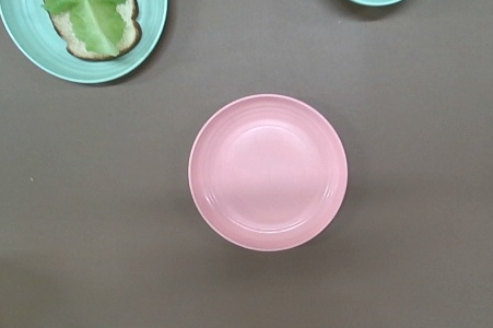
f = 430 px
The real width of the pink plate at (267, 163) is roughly 7.7 in.
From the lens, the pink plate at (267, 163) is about 21.5 in away.
